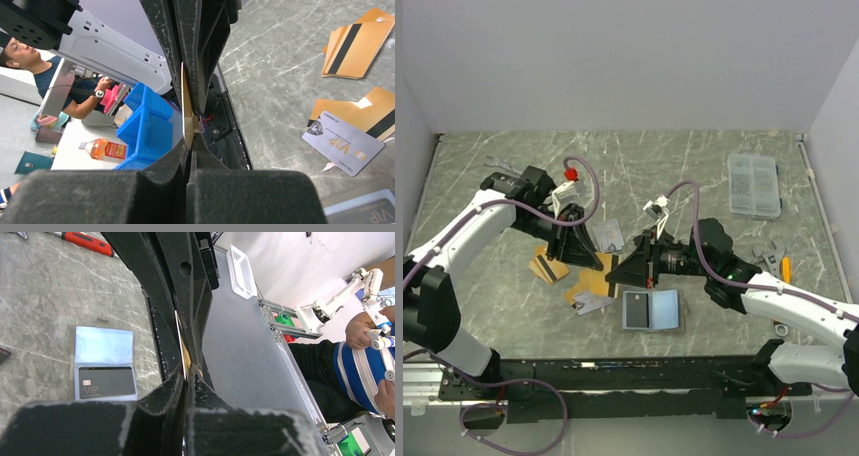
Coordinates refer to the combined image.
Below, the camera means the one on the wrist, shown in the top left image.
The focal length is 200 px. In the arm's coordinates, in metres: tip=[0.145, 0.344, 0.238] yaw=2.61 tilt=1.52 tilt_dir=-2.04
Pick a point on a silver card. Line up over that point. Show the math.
Silver card: pixel (342, 142)
Going straight down, the gripper lands at: (324, 189)
Error right in the image ~ 0.043 m
Error up in the image ~ 0.053 m
Image right, in the arm's axes = (cos(yaw), sin(yaw)) = (cos(2.61), sin(2.61)) = (-0.862, 0.507)
Image up, in the arm's axes = (-sin(yaw), cos(yaw)) = (-0.507, -0.862)
Move = error right * image right + error up * image up = 0.043 * (-0.862, 0.507) + 0.053 * (-0.507, -0.862) = (-0.064, -0.024) m
Target = tip + move = (0.145, 0.344) + (-0.064, -0.024) = (0.081, 0.320) m
Length of the move = sqrt((-0.064)**2 + (-0.024)**2) = 0.068 m
Lined up before moving (within 0.02 m)? 0.068 >= 0.02, so no
